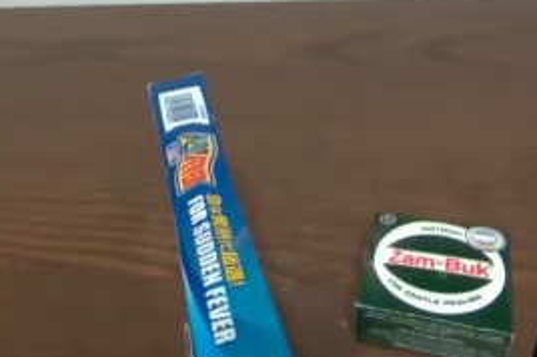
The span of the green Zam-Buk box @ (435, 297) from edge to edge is 0.060 m.
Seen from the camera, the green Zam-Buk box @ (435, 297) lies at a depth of 0.271 m.
